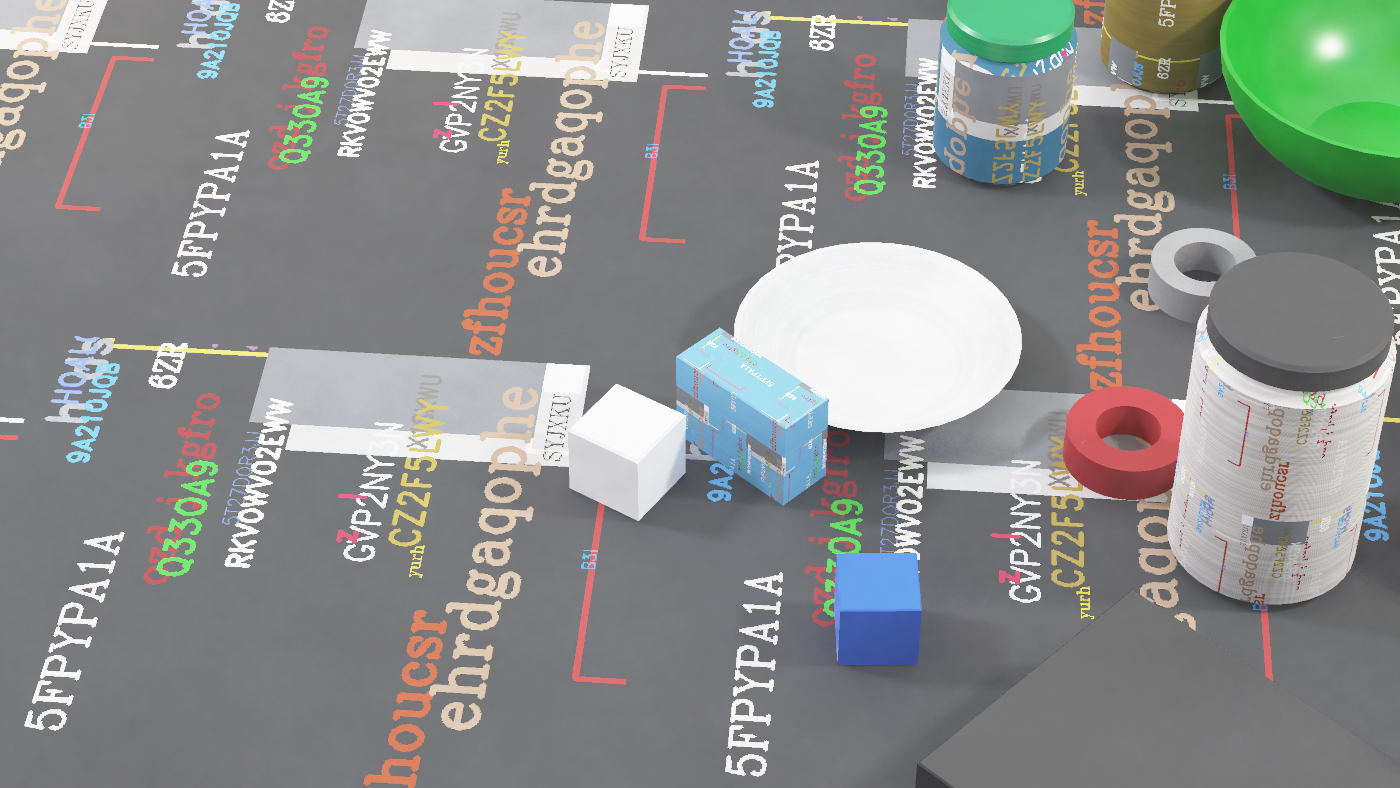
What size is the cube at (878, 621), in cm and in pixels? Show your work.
True size: about 5.0 cm
Edge pixels: (878, 553), (878, 664)
Apparent size = 664 - 553 = 111 px
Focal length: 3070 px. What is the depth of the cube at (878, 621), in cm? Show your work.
Distance from the camera = focal length * true size / apparent size = 3070 * 5.0 / 111 = 138.3 cm
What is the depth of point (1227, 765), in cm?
129.0
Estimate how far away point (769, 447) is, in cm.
145.9
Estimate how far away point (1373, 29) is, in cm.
172.1
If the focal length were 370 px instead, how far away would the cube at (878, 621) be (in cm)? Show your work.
Distance from the camera = focal length * true size / apparent size = 370 * 5.0 / 111 = 16.7 cm
